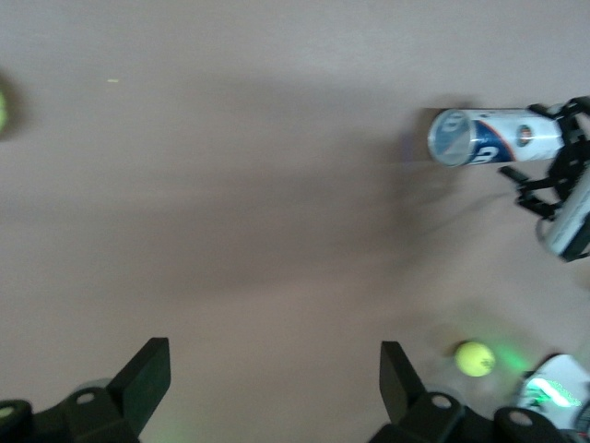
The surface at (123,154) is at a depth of 367 millimeters.
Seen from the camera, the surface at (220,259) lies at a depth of 456 millimeters.
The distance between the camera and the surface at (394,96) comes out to 458 millimeters.
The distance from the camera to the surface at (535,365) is 894 millimeters.
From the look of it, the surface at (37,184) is 349 millimeters from the camera.
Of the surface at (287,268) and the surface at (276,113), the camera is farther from the surface at (287,268).
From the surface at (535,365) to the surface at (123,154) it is 1034 millimeters.
